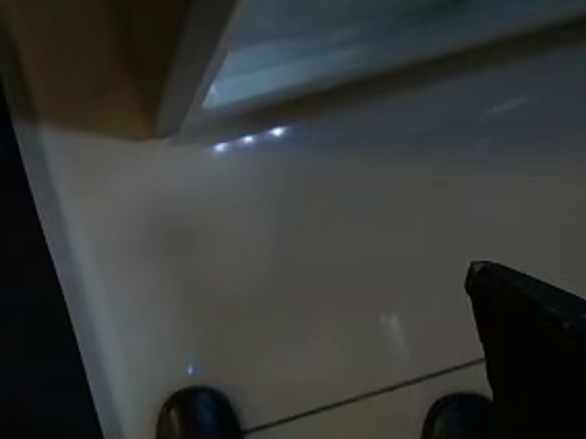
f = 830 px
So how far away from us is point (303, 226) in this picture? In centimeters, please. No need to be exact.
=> 70
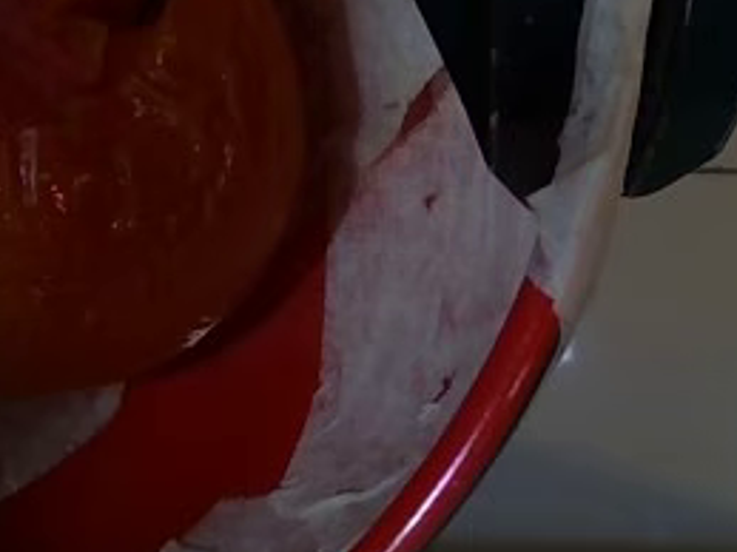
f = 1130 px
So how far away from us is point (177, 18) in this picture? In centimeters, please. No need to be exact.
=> 20
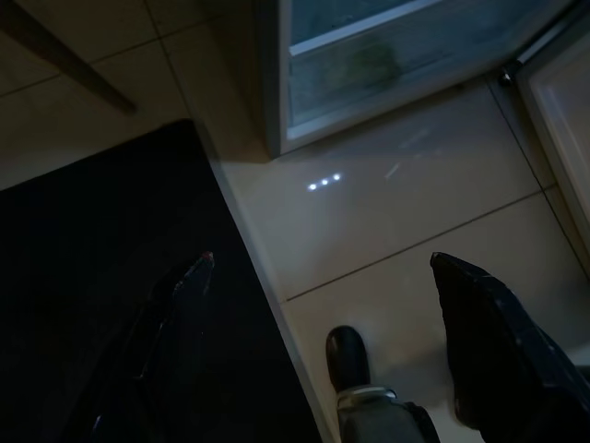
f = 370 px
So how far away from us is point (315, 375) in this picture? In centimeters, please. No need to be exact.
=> 66
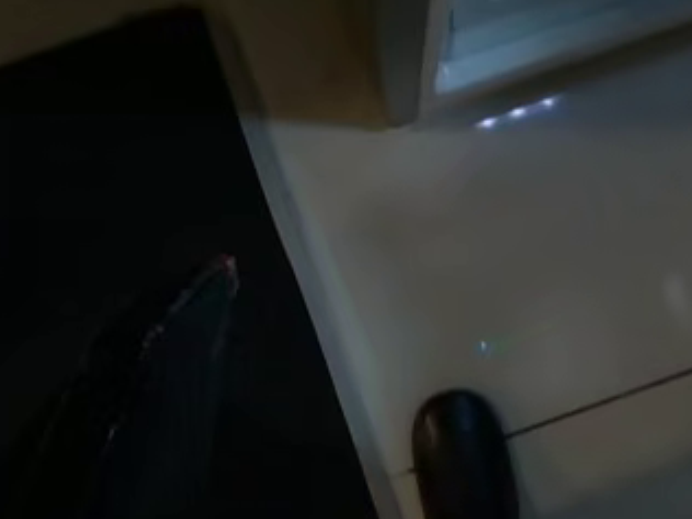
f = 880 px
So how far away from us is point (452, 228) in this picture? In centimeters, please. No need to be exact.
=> 67
